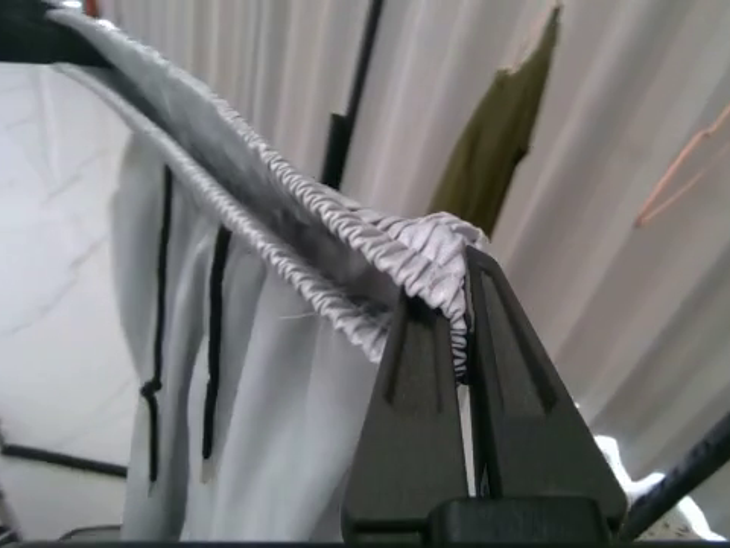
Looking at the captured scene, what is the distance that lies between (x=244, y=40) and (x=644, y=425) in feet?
6.450

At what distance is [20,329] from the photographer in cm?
126.0

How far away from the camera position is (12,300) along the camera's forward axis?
4.349ft

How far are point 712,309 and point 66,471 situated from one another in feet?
4.725

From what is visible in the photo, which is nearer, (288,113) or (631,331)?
(631,331)

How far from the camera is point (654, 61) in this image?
1.034 m

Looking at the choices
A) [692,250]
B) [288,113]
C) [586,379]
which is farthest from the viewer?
[288,113]

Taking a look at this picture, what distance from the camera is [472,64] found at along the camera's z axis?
1.358 metres

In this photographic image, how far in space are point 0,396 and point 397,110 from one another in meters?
1.285

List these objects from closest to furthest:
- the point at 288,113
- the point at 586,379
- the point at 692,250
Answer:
the point at 692,250 < the point at 586,379 < the point at 288,113

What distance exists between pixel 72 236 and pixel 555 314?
4.788 feet

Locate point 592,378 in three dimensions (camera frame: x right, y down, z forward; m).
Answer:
(0.655, 0.300, 1.368)

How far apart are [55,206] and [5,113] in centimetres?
67.1

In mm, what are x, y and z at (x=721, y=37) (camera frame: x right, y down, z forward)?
(729, -485, 939)

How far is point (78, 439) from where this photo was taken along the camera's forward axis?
1.081 metres

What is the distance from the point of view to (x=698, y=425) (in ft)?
3.862

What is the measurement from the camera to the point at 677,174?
106.5cm

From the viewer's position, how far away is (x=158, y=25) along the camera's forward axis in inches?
96.55

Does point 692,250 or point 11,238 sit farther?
point 11,238

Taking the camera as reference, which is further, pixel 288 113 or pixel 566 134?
pixel 288 113

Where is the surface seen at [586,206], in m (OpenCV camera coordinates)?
(0.579, -0.178, 1.244)

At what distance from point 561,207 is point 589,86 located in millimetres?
312

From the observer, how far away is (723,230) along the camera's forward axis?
1.029 m
